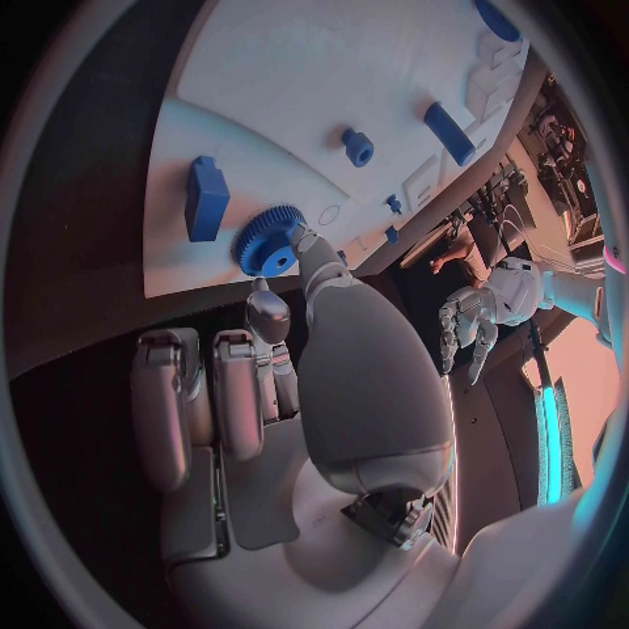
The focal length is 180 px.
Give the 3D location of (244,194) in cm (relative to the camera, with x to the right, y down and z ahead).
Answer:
(-3.8, -5.6, 9.0)

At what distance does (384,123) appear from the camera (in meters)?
0.077

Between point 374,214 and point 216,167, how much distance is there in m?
0.195

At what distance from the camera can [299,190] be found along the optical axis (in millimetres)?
112

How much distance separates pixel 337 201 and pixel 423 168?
0.121 meters

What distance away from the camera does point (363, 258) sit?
1.230 ft

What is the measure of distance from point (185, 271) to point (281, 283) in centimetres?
14.5

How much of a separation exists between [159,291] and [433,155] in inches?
11.41

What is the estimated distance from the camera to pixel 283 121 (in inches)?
2.18

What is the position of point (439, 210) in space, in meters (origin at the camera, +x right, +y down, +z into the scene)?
(0.364, -0.234, 0.384)

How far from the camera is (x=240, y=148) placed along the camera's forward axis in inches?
2.58

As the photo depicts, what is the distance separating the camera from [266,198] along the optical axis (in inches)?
4.03

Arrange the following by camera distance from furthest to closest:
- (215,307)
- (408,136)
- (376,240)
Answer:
(376,240)
(215,307)
(408,136)

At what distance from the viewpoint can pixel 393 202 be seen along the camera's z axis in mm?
186

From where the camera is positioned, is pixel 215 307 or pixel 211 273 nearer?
pixel 211 273

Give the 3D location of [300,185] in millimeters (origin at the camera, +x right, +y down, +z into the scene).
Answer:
(-6, -70, 108)

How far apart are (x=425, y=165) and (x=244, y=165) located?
20.0 centimetres

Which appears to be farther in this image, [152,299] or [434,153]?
[434,153]

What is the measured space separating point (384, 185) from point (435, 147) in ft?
0.248

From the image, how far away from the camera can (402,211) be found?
247 mm

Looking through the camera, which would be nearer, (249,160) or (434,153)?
(249,160)

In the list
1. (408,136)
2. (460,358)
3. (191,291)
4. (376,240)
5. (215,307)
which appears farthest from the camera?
(460,358)

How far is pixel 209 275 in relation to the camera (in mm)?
132
